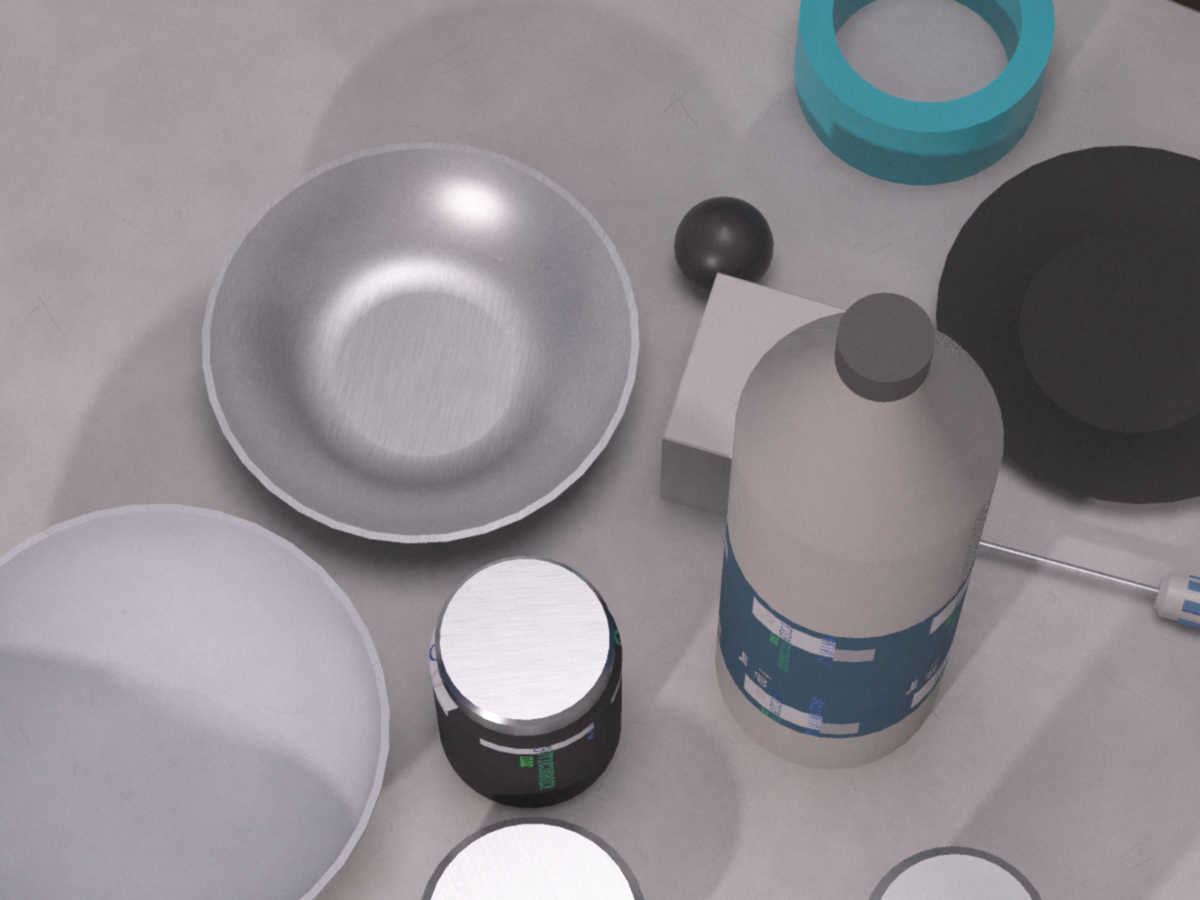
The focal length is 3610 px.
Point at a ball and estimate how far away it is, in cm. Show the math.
Location: (723, 242)
Opposite edges: (674, 253), (771, 232)
Size in the image = √((771 − 674)² + (253 − 232)²) = 99 px
Real size ≈ 4.0 cm
Distance = focal length × real size ÷ size in the image = 3610 × 4.0 ÷ 99 = 145.9 cm
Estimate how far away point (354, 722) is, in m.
1.353
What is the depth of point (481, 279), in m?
1.450
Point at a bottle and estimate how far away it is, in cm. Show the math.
Location: (852, 531)
Opposite edges: (727, 519), (979, 541)
Size in the image = √((979 − 727)² + (541 − 519)²) = 253 px
Real size ≈ 8.6 cm
Distance = focal length × real size ÷ size in the image = 3610 × 8.6 ÷ 253 = 122.7 cm
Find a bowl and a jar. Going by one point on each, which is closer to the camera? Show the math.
Bowl: at (420, 342), depth ≈ 144.0 cm
Jar: at (527, 682), depth ≈ 128.4 cm
Compare the depths: 128.4 < 144.0
Answer: jar
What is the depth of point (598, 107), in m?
1.483
